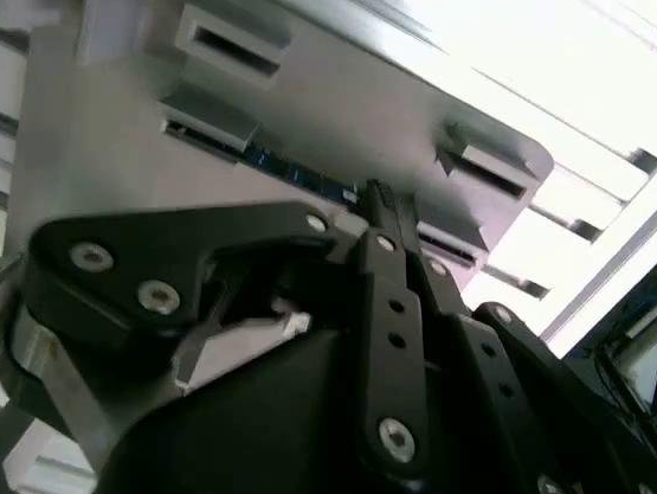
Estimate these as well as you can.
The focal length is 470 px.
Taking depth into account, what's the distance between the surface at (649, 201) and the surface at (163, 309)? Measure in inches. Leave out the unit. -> 8.9
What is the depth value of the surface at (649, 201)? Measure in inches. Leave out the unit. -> 8.3
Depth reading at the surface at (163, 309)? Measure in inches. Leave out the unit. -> 3.0
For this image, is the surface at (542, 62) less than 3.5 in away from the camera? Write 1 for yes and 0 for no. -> 0
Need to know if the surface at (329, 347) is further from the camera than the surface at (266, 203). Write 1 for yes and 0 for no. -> 0
